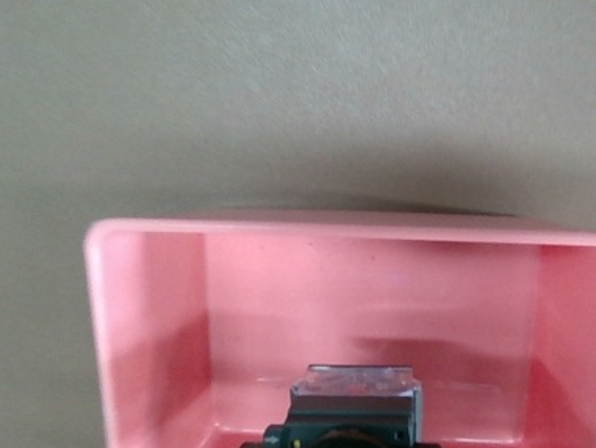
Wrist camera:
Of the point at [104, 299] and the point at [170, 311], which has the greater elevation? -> It's the point at [104, 299].
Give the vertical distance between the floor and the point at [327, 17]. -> Its height is 0.0 inches.
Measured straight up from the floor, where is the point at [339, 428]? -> Its height is 3.5 inches.
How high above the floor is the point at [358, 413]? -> It's 3.2 inches up.
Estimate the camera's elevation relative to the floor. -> The camera is at 8.8 inches.
